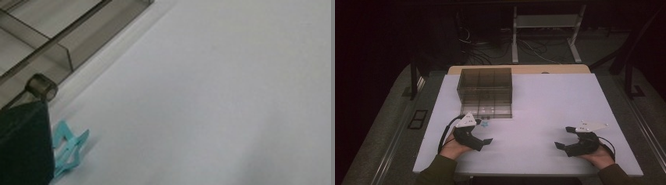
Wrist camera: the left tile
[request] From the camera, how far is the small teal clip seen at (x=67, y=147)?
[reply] 14.6 cm
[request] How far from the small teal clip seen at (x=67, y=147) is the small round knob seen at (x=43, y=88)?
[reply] 2.9 cm
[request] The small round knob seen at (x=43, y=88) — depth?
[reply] 14.2 cm
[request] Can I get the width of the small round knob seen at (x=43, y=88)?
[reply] 1.4 cm
